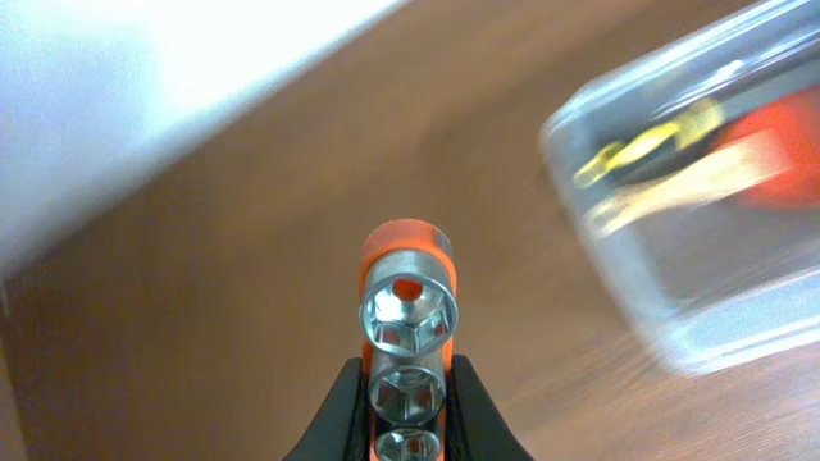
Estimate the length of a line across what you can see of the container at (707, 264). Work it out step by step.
Actual span ≈ 27.0 cm
Opposite edges: (680, 40), (680, 370)
Apparent span = 370 − 40 = 330 px
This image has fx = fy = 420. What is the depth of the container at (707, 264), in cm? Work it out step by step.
Distance from the camera = focal length × actual span / apparent span = 420 × 27.0 / 330 = 34.4 cm
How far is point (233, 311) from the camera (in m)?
0.421
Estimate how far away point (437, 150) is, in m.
0.386
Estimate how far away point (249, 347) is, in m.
0.413
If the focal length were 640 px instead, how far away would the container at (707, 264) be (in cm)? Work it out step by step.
Distance from the camera = focal length × actual span / apparent span = 640 × 27.0 / 330 = 52.4 cm
